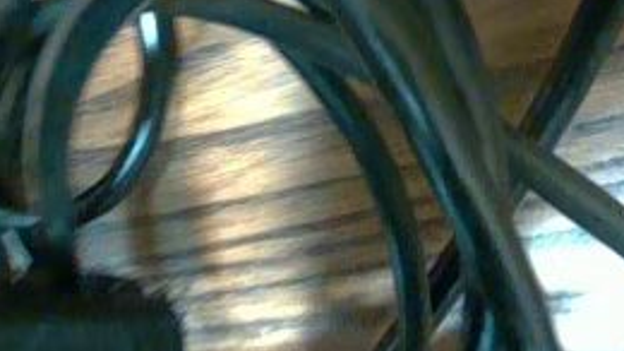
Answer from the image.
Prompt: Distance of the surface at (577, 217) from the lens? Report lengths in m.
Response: 0.094

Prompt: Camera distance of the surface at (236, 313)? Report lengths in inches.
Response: 5.0

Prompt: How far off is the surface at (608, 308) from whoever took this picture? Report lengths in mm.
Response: 105

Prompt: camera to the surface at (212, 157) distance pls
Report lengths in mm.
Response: 117

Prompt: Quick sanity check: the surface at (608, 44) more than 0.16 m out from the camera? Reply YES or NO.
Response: NO

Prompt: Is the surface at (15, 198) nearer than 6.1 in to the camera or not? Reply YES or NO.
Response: YES

